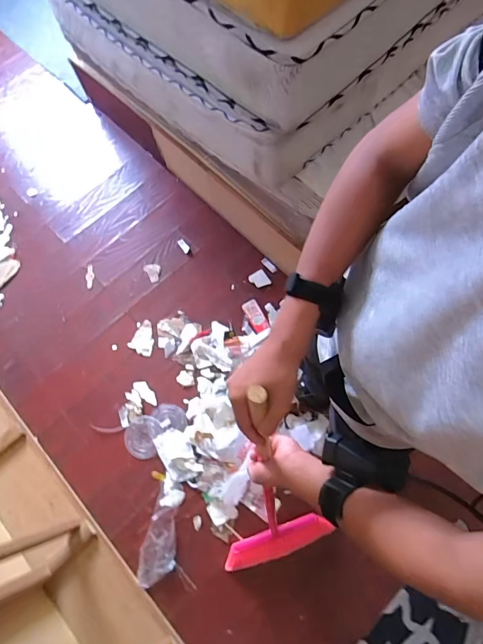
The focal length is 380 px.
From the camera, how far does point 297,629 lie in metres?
1.097

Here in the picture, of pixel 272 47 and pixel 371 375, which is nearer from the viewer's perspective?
pixel 371 375

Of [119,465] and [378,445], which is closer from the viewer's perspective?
[378,445]

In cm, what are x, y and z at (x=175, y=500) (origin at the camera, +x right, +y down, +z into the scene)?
(-21.5, 57.6, 122.5)

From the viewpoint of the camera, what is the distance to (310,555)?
1.172 meters

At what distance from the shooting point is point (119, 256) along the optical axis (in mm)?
1564

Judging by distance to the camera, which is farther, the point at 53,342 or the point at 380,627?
the point at 53,342

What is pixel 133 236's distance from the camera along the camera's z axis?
1.601 metres

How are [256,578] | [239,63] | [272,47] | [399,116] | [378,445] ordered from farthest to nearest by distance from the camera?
[256,578]
[239,63]
[272,47]
[378,445]
[399,116]

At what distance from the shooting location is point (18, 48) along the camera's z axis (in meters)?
2.042

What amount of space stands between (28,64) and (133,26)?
1.378 meters

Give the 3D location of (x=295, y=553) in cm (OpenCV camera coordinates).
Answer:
(16.7, 72.0, 117.8)

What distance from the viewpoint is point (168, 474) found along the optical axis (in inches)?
49.31

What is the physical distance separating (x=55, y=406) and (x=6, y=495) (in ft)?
0.993

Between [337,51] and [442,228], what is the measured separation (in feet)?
2.512

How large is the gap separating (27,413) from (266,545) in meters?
0.927

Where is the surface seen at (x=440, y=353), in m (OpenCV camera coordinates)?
(0.144, 0.023, 0.274)

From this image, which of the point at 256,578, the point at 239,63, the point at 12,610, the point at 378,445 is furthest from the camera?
the point at 256,578

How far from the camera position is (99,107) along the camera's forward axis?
1.731 metres

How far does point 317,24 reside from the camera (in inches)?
30.72

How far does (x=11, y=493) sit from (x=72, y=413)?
29.2 cm

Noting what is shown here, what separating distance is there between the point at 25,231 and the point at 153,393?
948 mm

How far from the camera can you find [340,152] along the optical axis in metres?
1.185
